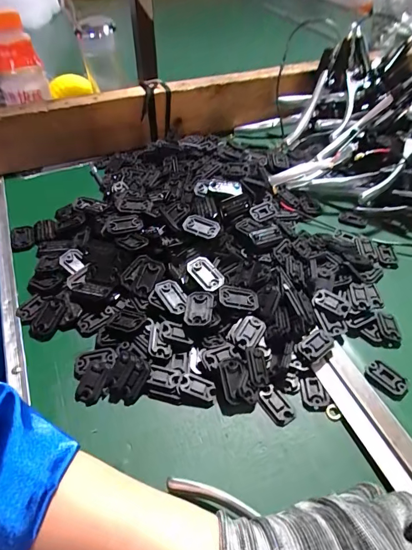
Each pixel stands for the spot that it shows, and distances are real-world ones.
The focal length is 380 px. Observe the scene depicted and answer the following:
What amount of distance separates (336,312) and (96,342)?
24.5cm

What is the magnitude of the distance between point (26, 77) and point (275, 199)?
0.404m

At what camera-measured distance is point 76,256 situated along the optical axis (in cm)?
44.3

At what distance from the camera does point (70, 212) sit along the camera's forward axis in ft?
1.676

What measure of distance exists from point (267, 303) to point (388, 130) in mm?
374

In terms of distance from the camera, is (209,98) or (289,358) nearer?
(289,358)

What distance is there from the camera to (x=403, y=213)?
1.727 ft

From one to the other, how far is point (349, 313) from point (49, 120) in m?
0.486

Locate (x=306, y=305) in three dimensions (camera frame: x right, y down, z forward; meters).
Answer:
(0.103, 0.031, 0.391)

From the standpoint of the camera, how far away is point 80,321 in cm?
39.1

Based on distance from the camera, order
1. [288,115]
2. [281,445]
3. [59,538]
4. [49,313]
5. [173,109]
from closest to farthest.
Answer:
1. [59,538]
2. [281,445]
3. [49,313]
4. [173,109]
5. [288,115]

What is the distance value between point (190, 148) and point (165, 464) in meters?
0.442

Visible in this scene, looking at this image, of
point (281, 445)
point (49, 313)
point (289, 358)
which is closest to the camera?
point (281, 445)

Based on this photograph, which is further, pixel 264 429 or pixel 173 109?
pixel 173 109

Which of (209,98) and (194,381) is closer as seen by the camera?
(194,381)

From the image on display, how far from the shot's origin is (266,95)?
68.3cm

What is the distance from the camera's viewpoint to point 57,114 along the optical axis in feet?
1.808

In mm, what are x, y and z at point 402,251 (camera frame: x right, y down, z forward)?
(247, -30, 476)

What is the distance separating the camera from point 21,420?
251mm

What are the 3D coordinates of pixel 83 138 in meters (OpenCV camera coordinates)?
(-0.188, -0.208, 0.579)

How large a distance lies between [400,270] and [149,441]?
34.2 centimetres

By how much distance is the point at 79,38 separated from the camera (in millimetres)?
547

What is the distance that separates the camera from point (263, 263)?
42.9cm
